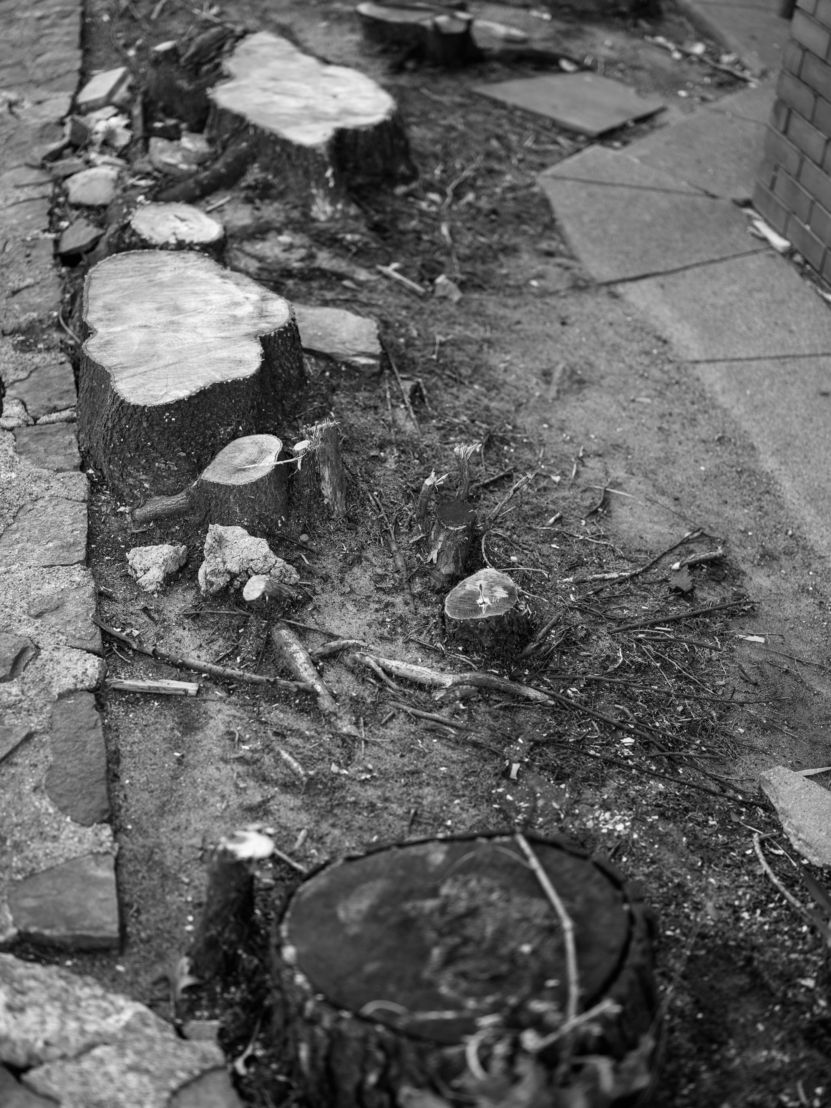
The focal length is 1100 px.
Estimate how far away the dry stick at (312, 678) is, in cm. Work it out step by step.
Endpoints: (275, 624), (348, 735)
Real span ≈ 35.7 cm
Apparent span = sqrt((348 - 275)^2 + (735 - 624)^2) = 133 px
Distance from the camera = focal length * real span / apparent span = 1100 * 35.7 / 133 = 295.3 cm
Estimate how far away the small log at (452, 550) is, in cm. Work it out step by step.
Endpoints: (457, 500), (439, 590)
Real span ≈ 27.1 cm
Apparent span = sqrt((457 - 439)^2 + (590 - 500)^2) = 92 px
Distance from the camera = focal length * real span / apparent span = 1100 * 27.1 / 92 = 324.0 cm
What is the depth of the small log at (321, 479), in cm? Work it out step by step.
Endpoints: (310, 425), (310, 528)
Real span ≈ 32.1 cm
Apparent span = 528 - 425 = 103 px
Distance from the camera = focal length * real span / apparent span = 1100 * 32.1 / 103 = 342.8 cm
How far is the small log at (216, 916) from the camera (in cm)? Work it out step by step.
Endpoints: (234, 854), (199, 983)
Real span ≈ 26.9 cm
Apparent span = sqrt((234 - 199)^2 + (983 - 854)^2) = 134 px
Distance from the camera = focal length * real span / apparent span = 1100 * 26.9 / 134 = 220.8 cm
